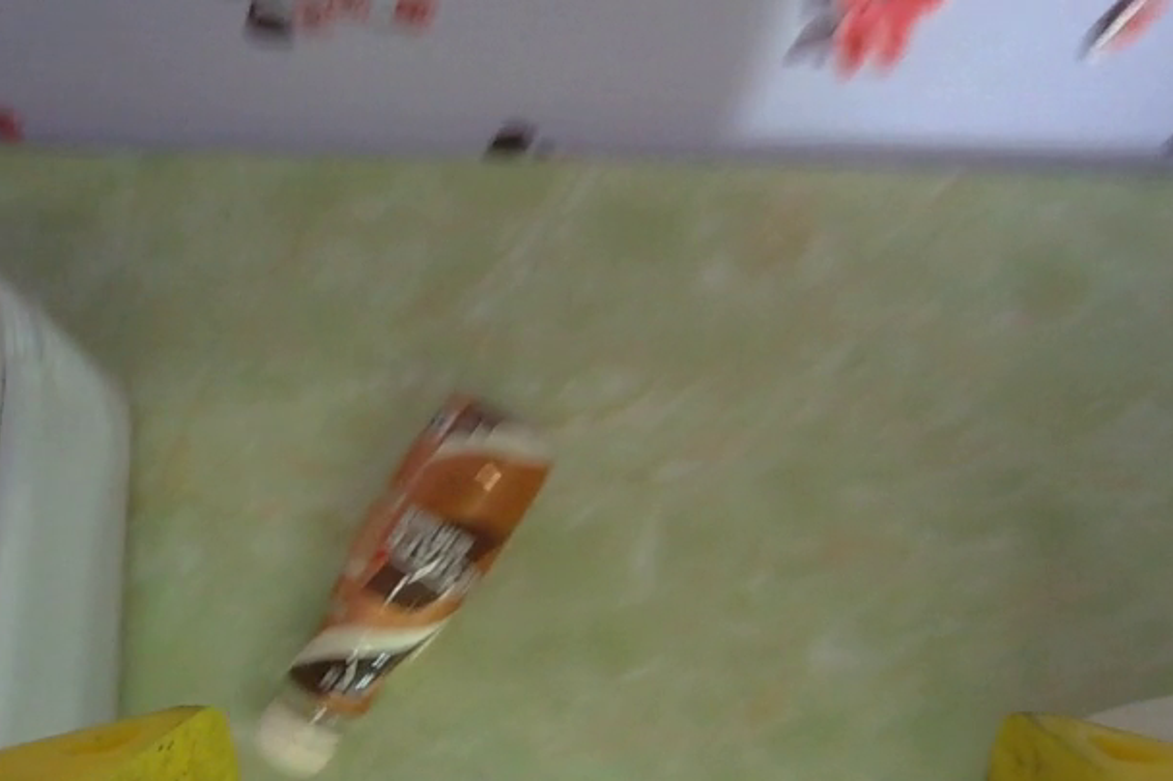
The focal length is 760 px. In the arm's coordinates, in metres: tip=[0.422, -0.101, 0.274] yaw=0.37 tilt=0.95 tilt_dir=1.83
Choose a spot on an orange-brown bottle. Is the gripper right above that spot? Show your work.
Orange-brown bottle: pixel (424, 561)
Where the gripper would land: (522, 779)
Error right in the image ≈ -0.046 m
Error up in the image ≈ 0.077 m
Image right, in the arm's axes = (cos(yaw), sin(yaw)) = (cos(0.37), sin(0.37)) = (0.932, 0.362)
Image up, in the arm's axes = (-sin(yaw), cos(yaw)) = (-0.362, 0.932)
Move = error right × image right + error up × image up = -0.046 × (0.932, 0.362) + 0.077 × (-0.362, 0.932) = (-0.071, 0.055) m
Goal = tip + move = (0.422, -0.101) + (-0.071, 0.055) = (0.351, -0.046) m
Distance to move = √((-0.071)² + 0.055²) = 0.090 m
Lined up (within 0.02 m)? 0.090 ≥ 0.02, so no
